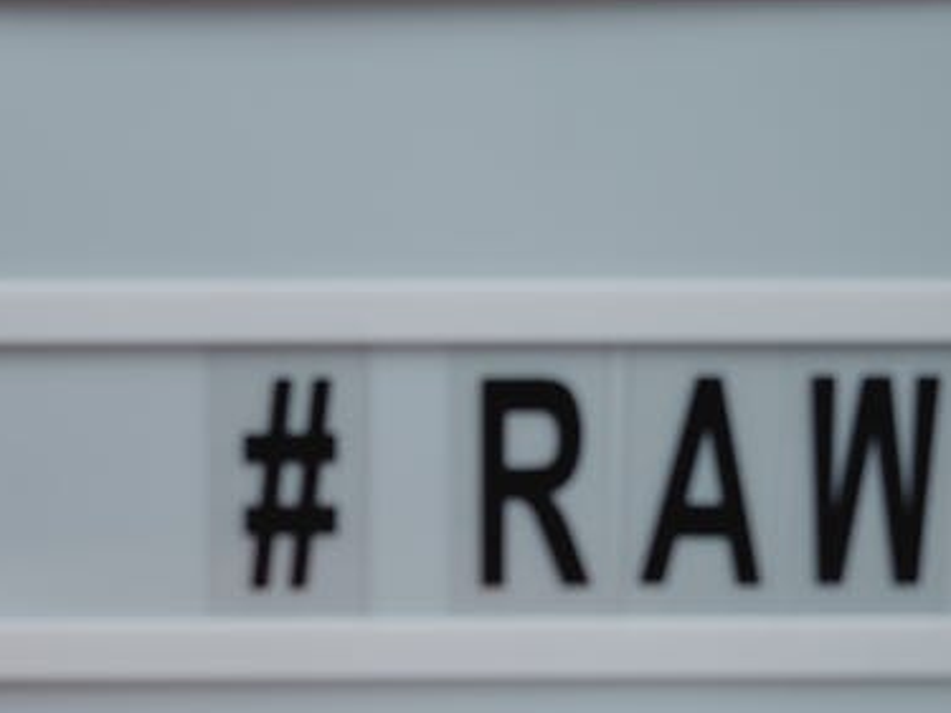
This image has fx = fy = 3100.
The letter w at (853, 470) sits 67.1 centimeters from the camera.
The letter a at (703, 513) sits 67.2 centimeters from the camera.
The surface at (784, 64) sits 66.2 centimeters from the camera.
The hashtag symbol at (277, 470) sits 66.9 centimeters from the camera.
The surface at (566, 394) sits 66.7 centimeters from the camera.
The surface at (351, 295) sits 66.2 centimeters from the camera.
